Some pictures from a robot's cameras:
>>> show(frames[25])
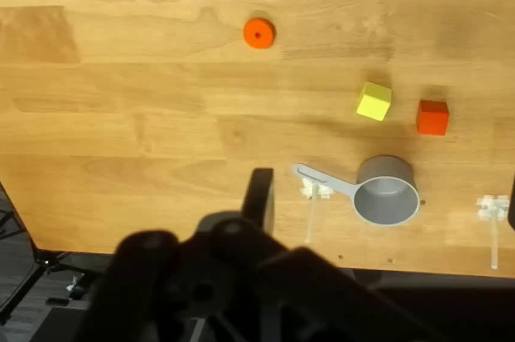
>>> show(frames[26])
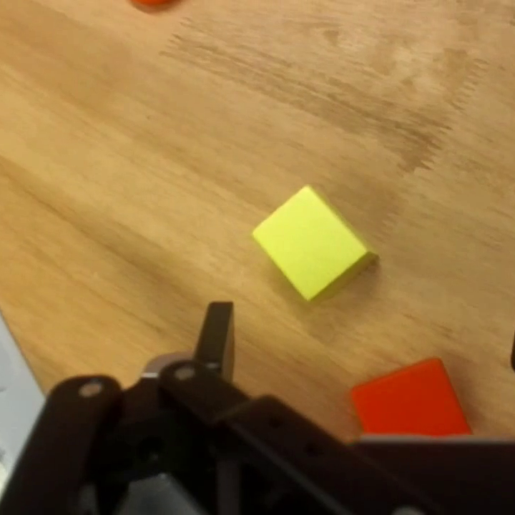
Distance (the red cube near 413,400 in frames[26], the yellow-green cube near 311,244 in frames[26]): 6.3 cm
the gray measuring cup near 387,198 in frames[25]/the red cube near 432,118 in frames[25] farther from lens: the gray measuring cup
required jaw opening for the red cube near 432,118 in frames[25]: 3.7 cm
